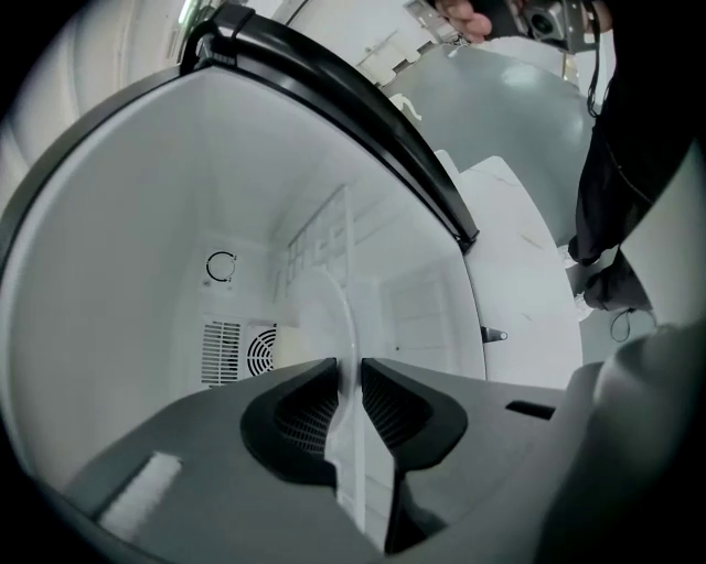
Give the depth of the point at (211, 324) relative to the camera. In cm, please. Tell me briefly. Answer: The z-distance from the camera to the point at (211, 324) is 16.3 centimetres.
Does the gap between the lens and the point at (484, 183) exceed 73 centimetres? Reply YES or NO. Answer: NO.
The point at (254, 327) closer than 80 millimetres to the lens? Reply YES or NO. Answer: NO.
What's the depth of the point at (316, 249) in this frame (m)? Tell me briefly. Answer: The distance from the camera to the point at (316, 249) is 0.182 metres.
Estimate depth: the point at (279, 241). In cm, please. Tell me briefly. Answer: The camera is separated from the point at (279, 241) by 23.2 centimetres.
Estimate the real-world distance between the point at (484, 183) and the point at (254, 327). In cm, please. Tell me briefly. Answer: The distance separating the point at (484, 183) and the point at (254, 327) is roughly 55.5 centimetres.
